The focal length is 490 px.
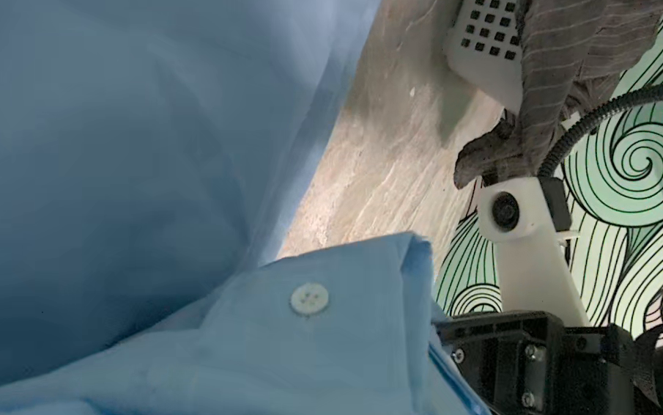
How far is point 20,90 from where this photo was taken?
12.0 centimetres

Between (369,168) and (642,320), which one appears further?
(642,320)

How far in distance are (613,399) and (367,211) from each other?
23.3 cm

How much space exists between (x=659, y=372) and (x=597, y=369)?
9.6 centimetres

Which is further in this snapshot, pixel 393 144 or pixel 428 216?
pixel 428 216

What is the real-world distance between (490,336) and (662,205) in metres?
0.553

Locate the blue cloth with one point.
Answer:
[3,59]

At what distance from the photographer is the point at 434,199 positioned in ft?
1.845

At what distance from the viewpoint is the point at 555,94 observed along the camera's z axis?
324 mm

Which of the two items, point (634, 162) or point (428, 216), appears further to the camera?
point (634, 162)

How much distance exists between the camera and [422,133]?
17.67 inches

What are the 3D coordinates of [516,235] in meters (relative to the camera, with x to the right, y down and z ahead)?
(0.103, 0.015, 0.269)

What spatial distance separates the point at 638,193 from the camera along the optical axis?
2.145 ft

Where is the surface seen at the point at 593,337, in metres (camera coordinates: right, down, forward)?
(0.126, 0.058, 0.230)

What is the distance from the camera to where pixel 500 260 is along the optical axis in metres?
0.284

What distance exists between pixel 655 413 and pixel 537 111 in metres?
0.186

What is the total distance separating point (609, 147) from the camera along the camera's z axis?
66.9cm

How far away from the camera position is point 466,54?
38.8 cm
